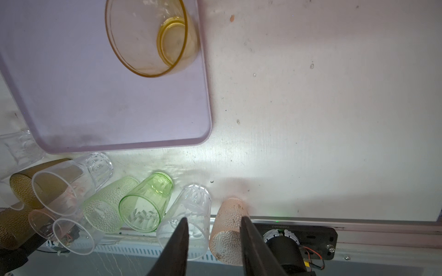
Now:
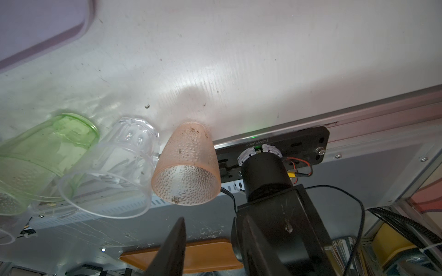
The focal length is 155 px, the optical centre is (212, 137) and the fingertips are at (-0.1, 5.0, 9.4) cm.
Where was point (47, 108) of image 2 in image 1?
[152, 167]
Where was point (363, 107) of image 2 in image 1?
[365, 222]
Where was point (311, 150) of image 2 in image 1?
[323, 246]
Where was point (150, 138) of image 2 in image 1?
[208, 202]
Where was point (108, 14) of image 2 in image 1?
[213, 136]
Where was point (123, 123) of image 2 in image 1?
[193, 188]
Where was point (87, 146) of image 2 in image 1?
[165, 196]
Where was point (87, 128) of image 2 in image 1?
[170, 185]
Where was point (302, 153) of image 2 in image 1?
[316, 246]
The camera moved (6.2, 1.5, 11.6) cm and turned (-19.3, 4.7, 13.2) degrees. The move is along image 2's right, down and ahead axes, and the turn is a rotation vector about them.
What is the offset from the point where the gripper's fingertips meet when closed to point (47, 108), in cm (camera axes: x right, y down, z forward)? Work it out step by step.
Match in image 1: (152, 167)
Lens distortion: small
Without the rotation = (152, 167) rotated by (19.3, -4.7, -13.2) degrees = (141, 129)
Shift in x = 141 - 47 = 94 px
Pixels from centre = 141 - 212 = -71 px
Depth = (focal length · move right - pixels from centre · move ahead) / shift = (155 · 6.2 - (-71) · 11.6) / 94 = (961 - (-823.6)) / 94 = 1784.6 / 94 = 19.0 cm
Right of the camera = (x - centre x) · depth / focal length = (47 - 212) · 19.0 / 155 = -20.2 cm
Down from the camera = (y - centre y) · depth / focal length = (108 - 137) · 19.0 / 155 = -3.6 cm
Offset = (right, down, depth) - fingertips = (-20.2, -3.6, 19.0) - (-0.1, 5.0, 9.4) = (-20.1, -8.6, 9.6) cm
If I closed now, would that point be between the fingertips? no
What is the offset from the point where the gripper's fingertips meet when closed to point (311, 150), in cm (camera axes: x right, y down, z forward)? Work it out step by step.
Match in image 1: (323, 246)
Lens distortion: small
Without the rotation = (323, 246) rotated by (19.3, -4.7, -13.2) degrees = (305, 157)
Shift in y = 157 - 150 = 7 px, too small to triangulate
Estimated depth ≈ 23.5 cm
Right of the camera ≈ 15.2 cm
Down from the camera ≈ 1.9 cm
Offset = (right, down, depth) - fingertips = (15.2, 1.9, 23.5) - (-0.1, 5.0, 9.4) = (15.3, -3.1, 14.1) cm
If I closed now, would that point be between the fingertips? no
